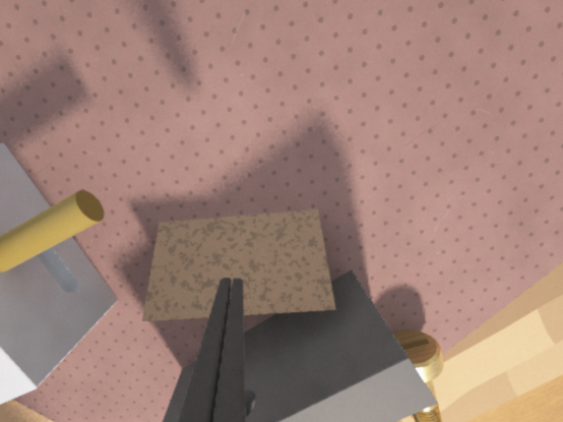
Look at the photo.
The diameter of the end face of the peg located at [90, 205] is 1.7 cm.
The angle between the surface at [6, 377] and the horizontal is 0°.
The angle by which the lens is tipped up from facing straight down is 14°.
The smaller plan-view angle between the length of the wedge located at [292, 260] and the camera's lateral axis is 4°.
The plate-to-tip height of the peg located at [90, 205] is 6.4 cm.
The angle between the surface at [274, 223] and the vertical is 40°.
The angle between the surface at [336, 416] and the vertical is 90°.
